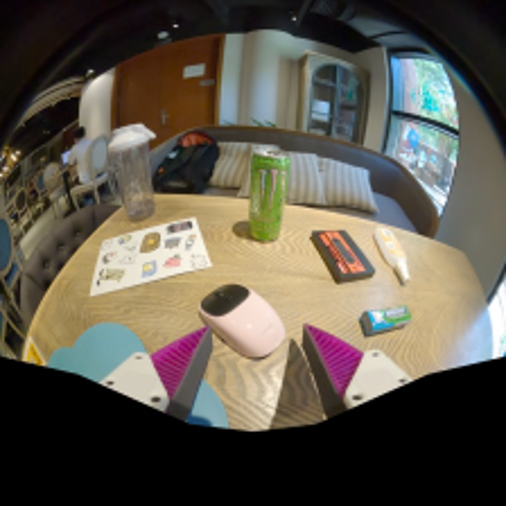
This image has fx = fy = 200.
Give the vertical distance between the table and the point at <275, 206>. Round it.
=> about 3 inches
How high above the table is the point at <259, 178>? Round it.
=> about 4 inches
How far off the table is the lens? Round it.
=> about 8 inches
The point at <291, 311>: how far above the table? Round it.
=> about 0 inches
